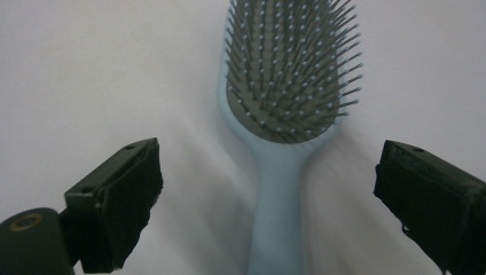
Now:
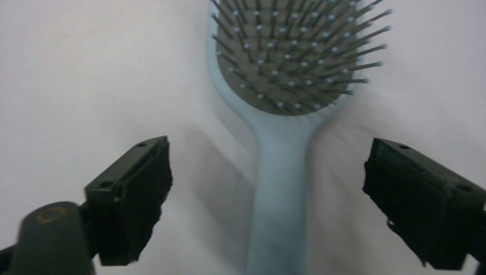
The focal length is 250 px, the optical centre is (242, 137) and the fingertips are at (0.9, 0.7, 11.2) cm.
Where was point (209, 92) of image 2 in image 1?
[217, 125]
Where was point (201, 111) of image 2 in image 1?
[208, 141]
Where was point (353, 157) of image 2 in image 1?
[343, 186]
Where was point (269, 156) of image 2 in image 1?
[268, 178]
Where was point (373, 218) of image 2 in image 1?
[365, 241]
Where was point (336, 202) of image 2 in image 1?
[329, 225]
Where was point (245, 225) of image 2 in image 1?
[244, 246]
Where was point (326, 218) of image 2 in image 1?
[320, 242]
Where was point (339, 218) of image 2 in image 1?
[333, 241]
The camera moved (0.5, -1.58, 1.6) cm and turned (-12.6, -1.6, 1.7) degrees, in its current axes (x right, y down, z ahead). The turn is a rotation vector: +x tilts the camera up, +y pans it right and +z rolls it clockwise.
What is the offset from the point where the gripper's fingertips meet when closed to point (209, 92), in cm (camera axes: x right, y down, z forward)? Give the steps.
Match in image 1: (217, 125)
Lens distortion: small
Without the rotation = (217, 125) rotated by (12.6, 1.6, -1.7) degrees = (222, 69)
Parallax in y = 69 - 92 = -23 px
Pixels from centre = 69 - 137 = -68 px
Depth = (focal length * move down - pixels from centre * move ahead) / parallax = (250 * (-1.58) - (-68) * 1.6) / (-23) = (-395 - (-108.8)) / (-23) = -286.2 / (-23) = 12.4 cm
Right of the camera = (x - centre x) * depth / focal length = (209 - 242) * 12.4 / 250 = -1.6 cm
Down from the camera = (y - centre y) * depth / focal length = (92 - 137) * 12.4 / 250 = -2.2 cm
From the fingertips = (right, down, depth) - fingertips = (-1.6, -2.2, 12.4) - (0.9, 0.7, 11.2) = (-2.5, -2.9, 1.2) cm
Between the fingers? no
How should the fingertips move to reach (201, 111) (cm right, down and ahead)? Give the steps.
Match in image 1: (208, 141)
Lens distortion: small
Without the rotation = (208, 141) rotated by (12.6, 1.6, -1.7) degrees = (214, 86)
Parallax in y = 86 - 111 = -25 px
Pixels from centre = 86 - 137 = -51 px
Depth = (focal length * move down - pixels from centre * move ahead) / parallax = (250 * (-1.58) - (-51) * 1.6) / (-25) = (-395 - (-81.6)) / (-25) = -313.4 / (-25) = 12.5 cm
Right of the camera = (x - centre x) * depth / focal length = (201 - 242) * 12.5 / 250 = -2.0 cm
Down from the camera = (y - centre y) * depth / focal length = (111 - 137) * 12.5 / 250 = -1.3 cm
From the fingertips = (right, down, depth) - fingertips = (-2.0, -1.3, 12.5) - (0.9, 0.7, 11.2) = (-2.9, -2.0, 1.3) cm
Between the fingers? no
